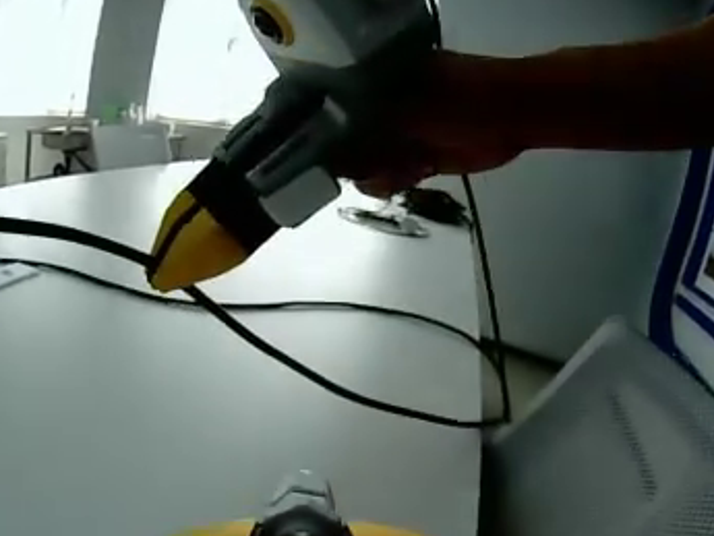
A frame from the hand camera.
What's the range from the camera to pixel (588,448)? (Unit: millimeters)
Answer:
about 271 millimeters
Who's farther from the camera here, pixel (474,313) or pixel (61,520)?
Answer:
pixel (474,313)
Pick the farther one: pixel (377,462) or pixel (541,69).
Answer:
pixel (377,462)
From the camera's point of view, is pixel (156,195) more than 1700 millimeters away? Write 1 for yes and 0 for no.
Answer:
0
